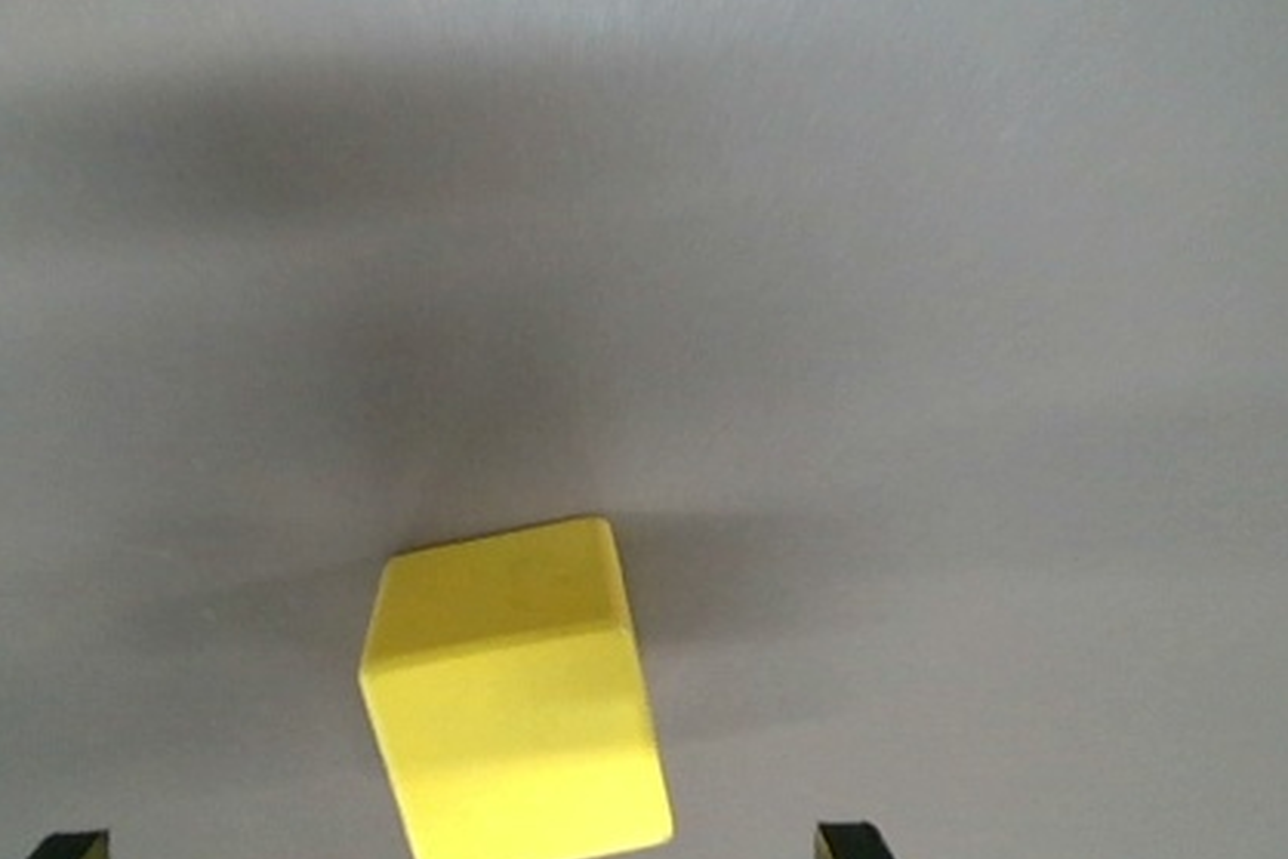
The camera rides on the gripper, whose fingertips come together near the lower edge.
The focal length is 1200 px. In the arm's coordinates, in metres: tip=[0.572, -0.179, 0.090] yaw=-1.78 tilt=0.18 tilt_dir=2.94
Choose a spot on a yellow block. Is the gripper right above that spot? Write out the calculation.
Yellow block: at (513, 703)
Going straight down, the gripper lands at: (480, 658)
Error right in the image ≈ 0.006 m
Error up in the image ≈ -0.009 m
Image right, in the arm's axes = (cos(yaw), sin(yaw)) = (cos(-1.78), sin(-1.78)) = (-0.208, -0.978)
Image up, in the arm's axes = (-sin(yaw), cos(yaw)) = (0.978, -0.208)
Move = error right × image right + error up × image up = 0.006 × (-0.208, -0.978) + (-0.009) × (0.978, -0.208) = (-0.010, -0.004) m
Goal = tip + move = (0.572, -0.179) + (-0.010, -0.004) = (0.562, -0.183) m
Length of the move = √((-0.010)² + (-0.004)²) = 0.011 m
Lined up (within 0.02 m)? 0.011 < 0.02, so yes
